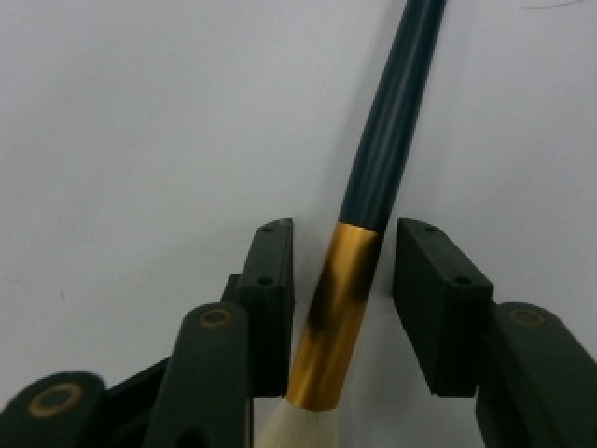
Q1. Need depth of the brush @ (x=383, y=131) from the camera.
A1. 3.5 in.

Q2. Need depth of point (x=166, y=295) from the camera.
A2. 4.4 in.

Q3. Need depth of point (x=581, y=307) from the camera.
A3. 4.2 in.

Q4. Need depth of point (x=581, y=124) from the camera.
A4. 4.2 in.

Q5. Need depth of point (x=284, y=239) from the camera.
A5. 3.3 in.

